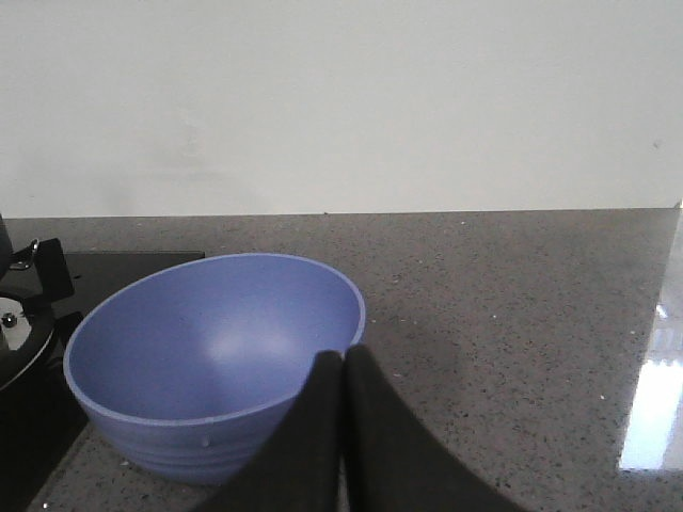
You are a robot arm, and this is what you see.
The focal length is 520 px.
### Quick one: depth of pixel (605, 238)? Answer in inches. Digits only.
19.1

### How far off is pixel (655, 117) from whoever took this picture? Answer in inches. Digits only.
20.3

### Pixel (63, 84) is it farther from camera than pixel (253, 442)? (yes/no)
Yes.

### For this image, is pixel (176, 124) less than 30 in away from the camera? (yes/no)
Yes.

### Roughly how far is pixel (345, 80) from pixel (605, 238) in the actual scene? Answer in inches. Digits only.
11.4

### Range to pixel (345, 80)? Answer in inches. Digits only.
20.7

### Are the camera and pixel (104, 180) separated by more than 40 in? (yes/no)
No.

